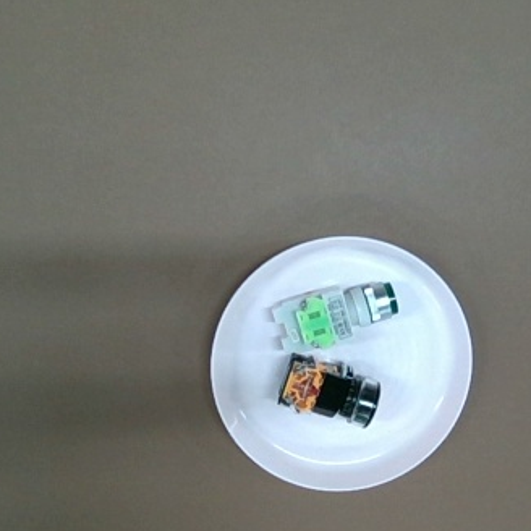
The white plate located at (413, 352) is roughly 0.18 m across.
